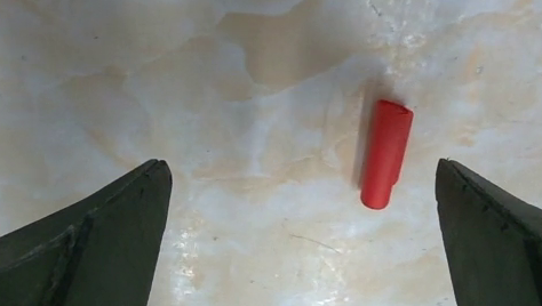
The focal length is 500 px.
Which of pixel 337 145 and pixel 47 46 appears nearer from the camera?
pixel 47 46

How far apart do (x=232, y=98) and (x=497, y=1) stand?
92mm

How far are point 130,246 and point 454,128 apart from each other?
0.12 metres

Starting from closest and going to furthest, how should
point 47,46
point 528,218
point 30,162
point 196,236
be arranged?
point 528,218 < point 47,46 < point 30,162 < point 196,236

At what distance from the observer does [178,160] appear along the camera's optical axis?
0.17 m

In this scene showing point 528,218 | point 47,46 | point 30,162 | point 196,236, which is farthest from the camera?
point 196,236

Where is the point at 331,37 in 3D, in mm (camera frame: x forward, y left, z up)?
(155, -19, 37)

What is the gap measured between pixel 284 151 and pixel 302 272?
0.06 m

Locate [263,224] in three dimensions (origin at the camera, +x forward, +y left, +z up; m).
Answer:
(0.196, 0.002, -0.027)

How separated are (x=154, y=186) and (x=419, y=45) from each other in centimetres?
9.4

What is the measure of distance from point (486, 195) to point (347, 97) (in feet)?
0.22

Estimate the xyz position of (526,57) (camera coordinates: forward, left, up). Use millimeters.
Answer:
(165, -90, 33)

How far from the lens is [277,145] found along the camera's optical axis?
6.93 inches

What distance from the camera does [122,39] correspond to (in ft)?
0.49

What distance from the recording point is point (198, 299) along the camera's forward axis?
0.708 ft

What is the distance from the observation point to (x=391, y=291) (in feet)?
0.74

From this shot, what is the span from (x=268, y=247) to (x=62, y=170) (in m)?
0.08

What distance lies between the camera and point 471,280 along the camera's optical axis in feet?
0.39

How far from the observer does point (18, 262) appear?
78mm

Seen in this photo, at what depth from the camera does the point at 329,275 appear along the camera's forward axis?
0.21m

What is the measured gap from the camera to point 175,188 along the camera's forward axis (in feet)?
0.60

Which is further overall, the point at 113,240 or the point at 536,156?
the point at 536,156
